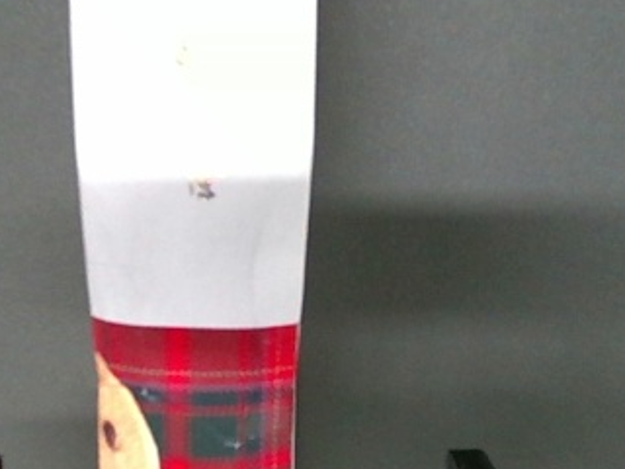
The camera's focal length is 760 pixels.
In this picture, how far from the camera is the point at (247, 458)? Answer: Roughly 5.5in.
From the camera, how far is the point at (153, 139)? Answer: It's about 4.9in away.
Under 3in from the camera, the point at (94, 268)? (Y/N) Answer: N
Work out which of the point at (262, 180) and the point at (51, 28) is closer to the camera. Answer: The point at (262, 180), I think.
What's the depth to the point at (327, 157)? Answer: 8.2in.
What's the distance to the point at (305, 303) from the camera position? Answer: The point at (305, 303) sits about 8.6in away.
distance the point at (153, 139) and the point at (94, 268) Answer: Just about 1.1in.
